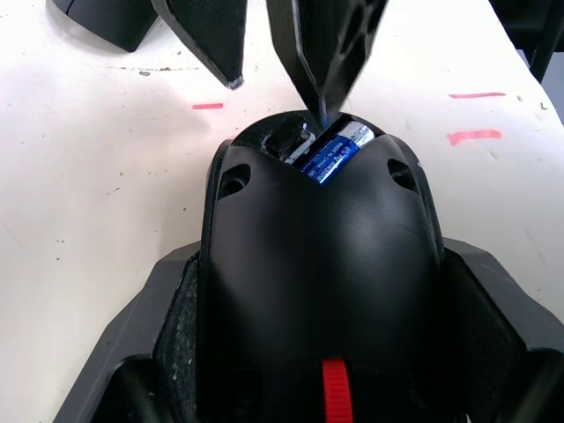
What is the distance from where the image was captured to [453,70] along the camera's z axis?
0.466 feet

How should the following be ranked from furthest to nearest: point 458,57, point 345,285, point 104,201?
point 458,57, point 104,201, point 345,285

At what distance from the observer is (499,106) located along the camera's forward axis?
133 millimetres

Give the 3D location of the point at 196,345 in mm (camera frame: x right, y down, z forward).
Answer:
(-18, 28, 72)

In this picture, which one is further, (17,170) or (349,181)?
(17,170)

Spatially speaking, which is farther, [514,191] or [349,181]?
[514,191]

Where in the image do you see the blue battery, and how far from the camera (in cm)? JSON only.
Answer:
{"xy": [333, 154], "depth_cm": 9.0}

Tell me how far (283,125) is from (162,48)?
86 mm

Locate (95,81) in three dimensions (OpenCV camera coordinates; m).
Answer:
(-0.077, -0.054, 0.137)

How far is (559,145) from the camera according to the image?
12.3 centimetres

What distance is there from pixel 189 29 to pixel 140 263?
0.216 feet

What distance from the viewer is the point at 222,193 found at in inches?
3.36

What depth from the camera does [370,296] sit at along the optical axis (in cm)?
7.3

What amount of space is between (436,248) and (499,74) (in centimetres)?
10.3

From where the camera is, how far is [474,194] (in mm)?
114

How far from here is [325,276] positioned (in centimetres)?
7.4

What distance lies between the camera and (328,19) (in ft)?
0.226
